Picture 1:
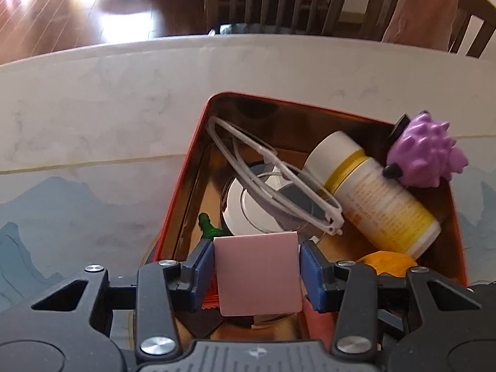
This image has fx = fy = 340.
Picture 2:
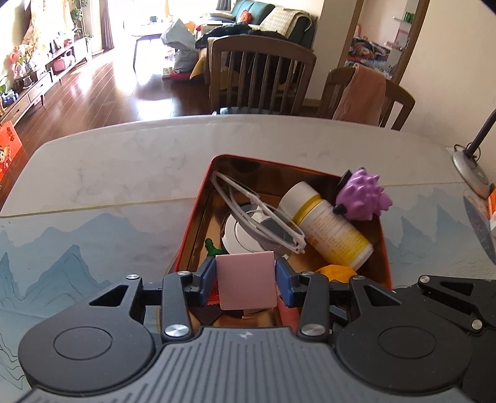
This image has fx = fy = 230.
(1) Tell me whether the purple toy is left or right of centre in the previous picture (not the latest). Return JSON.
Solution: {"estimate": "right"}
